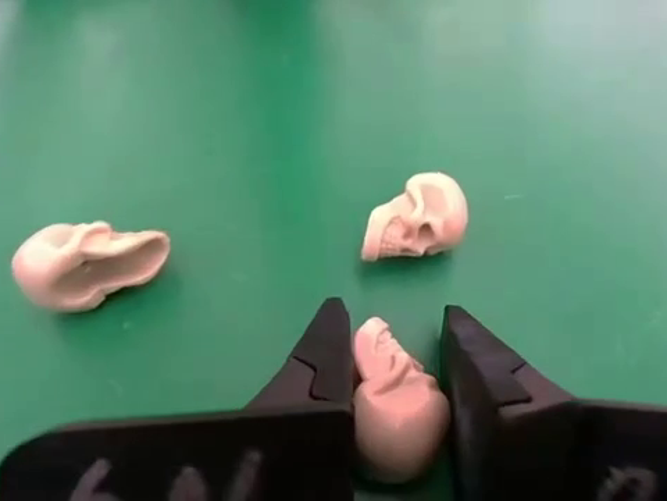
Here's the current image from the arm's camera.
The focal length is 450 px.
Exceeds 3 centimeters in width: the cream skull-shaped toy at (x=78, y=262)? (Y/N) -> N
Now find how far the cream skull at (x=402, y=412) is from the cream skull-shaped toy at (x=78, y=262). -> roughly 7.5 centimeters
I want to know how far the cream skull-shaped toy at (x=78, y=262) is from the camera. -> I'd estimate 9.6 centimeters.
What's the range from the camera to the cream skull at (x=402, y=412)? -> It's 7.7 centimeters away.
